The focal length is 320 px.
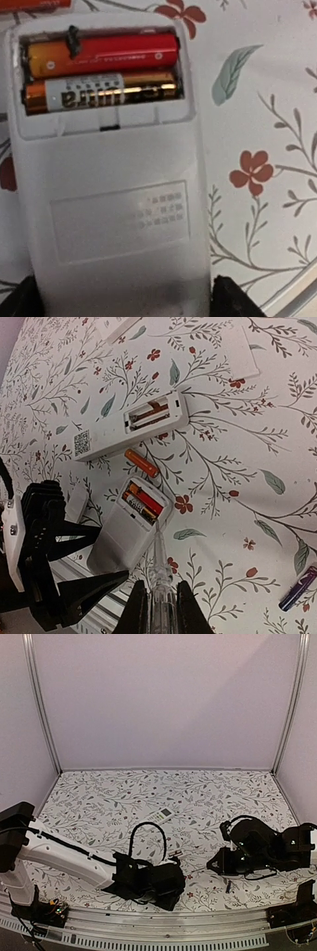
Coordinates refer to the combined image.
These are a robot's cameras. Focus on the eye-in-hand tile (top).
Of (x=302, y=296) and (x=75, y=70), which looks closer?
(x=75, y=70)

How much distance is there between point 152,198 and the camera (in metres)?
0.085

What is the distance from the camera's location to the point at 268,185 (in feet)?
0.395

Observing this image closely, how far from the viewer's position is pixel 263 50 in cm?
11.5

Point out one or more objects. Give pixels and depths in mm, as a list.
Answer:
- remote [111, 221]: 82 mm

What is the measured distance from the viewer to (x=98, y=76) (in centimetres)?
8.4

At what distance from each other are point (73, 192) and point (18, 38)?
0.148ft

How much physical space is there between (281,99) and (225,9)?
0.137ft

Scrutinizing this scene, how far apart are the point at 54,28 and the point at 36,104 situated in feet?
0.072

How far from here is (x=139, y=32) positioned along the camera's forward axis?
0.088 metres

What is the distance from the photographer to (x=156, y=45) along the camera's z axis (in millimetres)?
86

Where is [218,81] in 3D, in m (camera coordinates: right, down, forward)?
(0.022, -0.027, 0.110)

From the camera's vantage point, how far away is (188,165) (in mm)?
88

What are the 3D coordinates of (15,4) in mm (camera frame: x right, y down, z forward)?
(-42, -46, 80)

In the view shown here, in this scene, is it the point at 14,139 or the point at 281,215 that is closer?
the point at 14,139

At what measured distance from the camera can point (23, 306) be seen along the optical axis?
74mm

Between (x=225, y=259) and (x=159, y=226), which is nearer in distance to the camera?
(x=159, y=226)

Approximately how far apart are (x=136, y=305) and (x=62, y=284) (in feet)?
0.073
